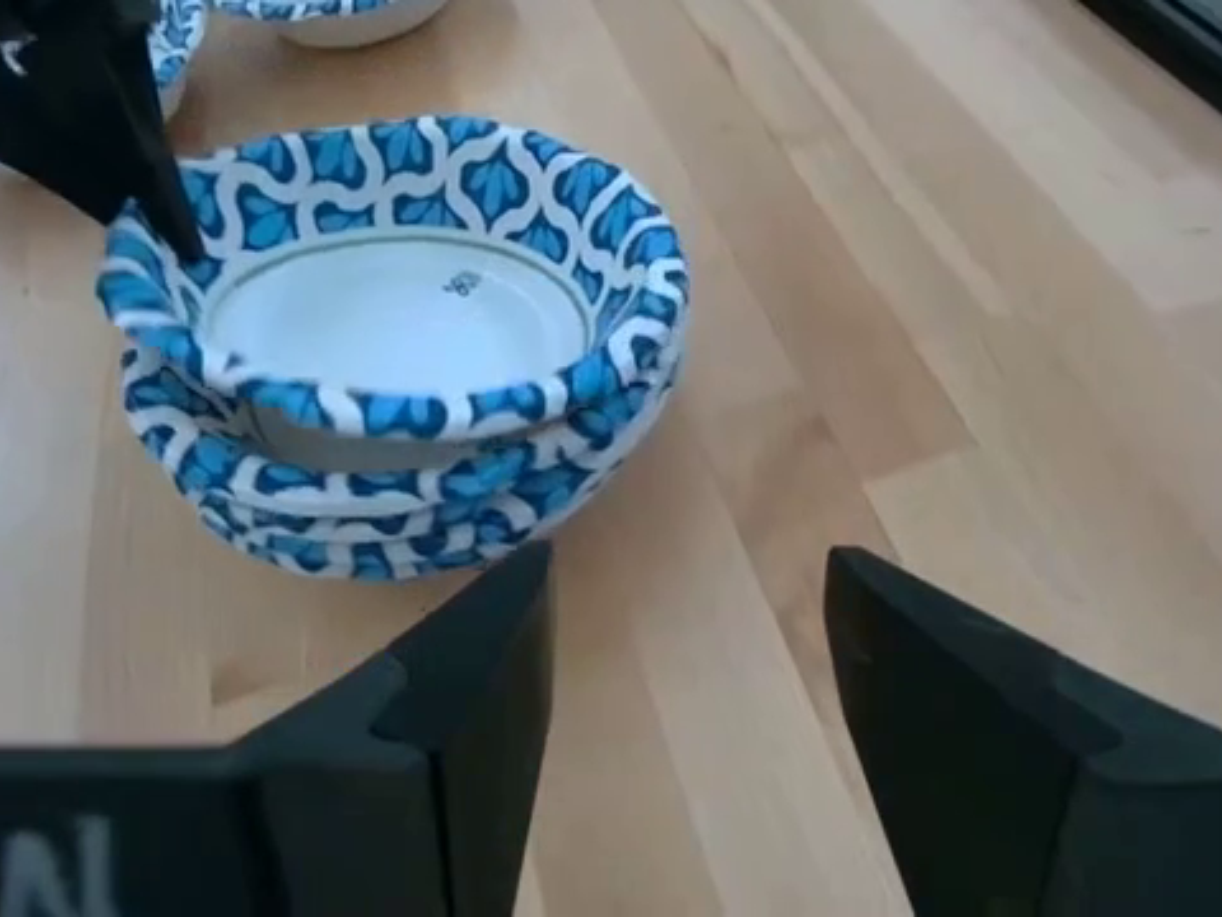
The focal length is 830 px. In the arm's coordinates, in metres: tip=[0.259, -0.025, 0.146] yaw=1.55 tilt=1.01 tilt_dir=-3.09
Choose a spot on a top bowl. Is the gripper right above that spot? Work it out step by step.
Top bowl: pixel (400, 314)
Spot straight below the gripper: (717, 857)
Gap right in the picture: about -0.103 m
Gap up in the picture: about 0.178 m
Picture right, in the arm's axes = (cos(yaw), sin(yaw)) = (cos(1.55), sin(1.55)) = (0.021, 1.000)
Picture up, in the arm's axes = (-sin(yaw), cos(yaw)) = (-1.000, 0.021)
Move = gap right * picture right + gap up * picture up = -0.103 * (0.021, 1.000) + 0.178 * (-1.000, 0.021) = (-0.180, -0.099) m
Target = tip + move = (0.259, -0.025) + (-0.180, -0.099) = (0.079, -0.124) m
Length of the move = sqrt((-0.180)^2 + (-0.099)^2) = 0.205 m
Lined up (within 0.02 m)? 0.205 >= 0.02, so no
